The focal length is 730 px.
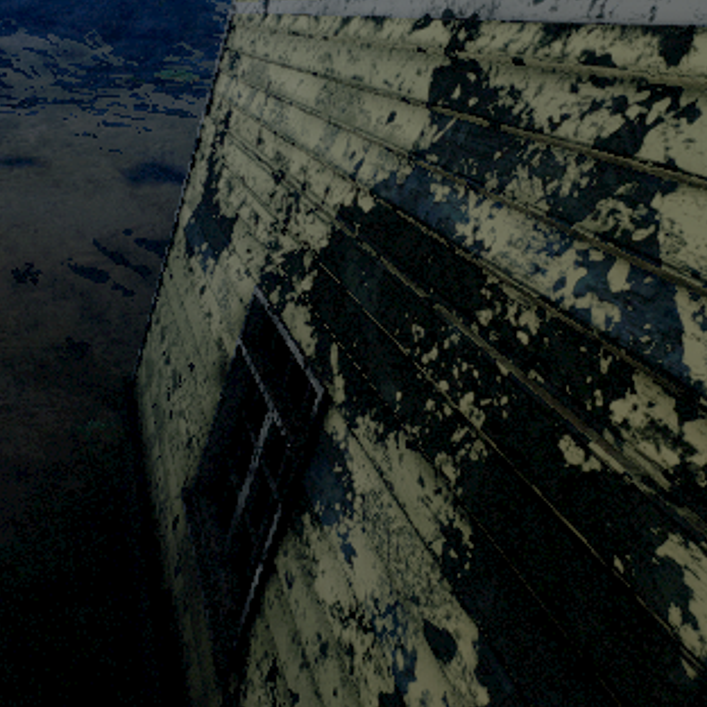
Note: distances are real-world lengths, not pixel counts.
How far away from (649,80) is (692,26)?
0.52 ft

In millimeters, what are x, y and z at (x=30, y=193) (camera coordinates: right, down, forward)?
(-6054, -3054, 13610)

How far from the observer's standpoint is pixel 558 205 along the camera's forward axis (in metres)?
1.99

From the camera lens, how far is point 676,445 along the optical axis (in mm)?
1553

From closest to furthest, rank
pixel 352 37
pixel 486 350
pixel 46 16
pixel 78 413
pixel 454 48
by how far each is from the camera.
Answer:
pixel 486 350, pixel 454 48, pixel 352 37, pixel 78 413, pixel 46 16

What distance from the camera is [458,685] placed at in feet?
6.83

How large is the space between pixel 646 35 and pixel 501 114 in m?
0.59

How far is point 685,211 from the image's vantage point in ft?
5.25

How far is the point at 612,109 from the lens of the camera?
185 cm

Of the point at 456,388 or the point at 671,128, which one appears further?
the point at 456,388

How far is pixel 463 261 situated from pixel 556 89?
2.05ft

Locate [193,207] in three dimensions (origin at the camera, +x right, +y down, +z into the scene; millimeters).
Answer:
(-1466, -1372, 6647)

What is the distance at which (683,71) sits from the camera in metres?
1.64

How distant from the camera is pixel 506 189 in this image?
2.22 m

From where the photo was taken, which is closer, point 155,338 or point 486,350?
point 486,350

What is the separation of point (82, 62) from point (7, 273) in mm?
13481

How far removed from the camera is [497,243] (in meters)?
2.23

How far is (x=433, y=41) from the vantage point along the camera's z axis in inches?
111

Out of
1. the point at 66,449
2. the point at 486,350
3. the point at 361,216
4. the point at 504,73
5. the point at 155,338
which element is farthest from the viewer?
the point at 66,449

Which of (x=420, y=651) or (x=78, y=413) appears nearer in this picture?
(x=420, y=651)

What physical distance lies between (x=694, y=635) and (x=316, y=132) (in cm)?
320

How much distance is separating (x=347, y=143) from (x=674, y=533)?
8.34 ft

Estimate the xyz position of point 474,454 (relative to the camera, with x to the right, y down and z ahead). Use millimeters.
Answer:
(365, 292, 2188)
